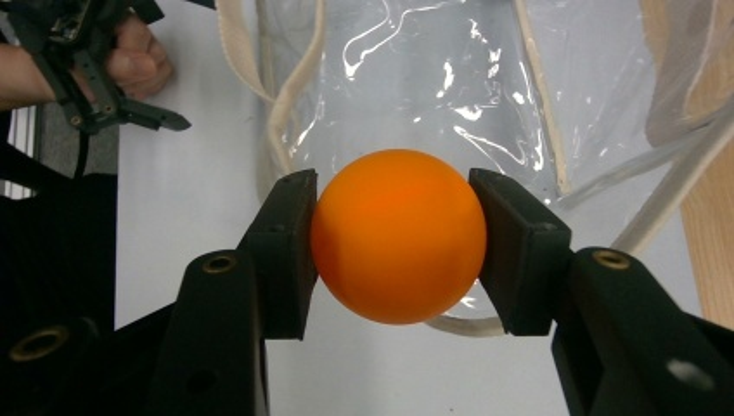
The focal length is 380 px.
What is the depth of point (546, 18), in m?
0.339
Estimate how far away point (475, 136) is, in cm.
33.4
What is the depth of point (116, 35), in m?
0.285
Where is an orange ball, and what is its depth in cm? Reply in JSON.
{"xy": [399, 229], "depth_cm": 8.6}
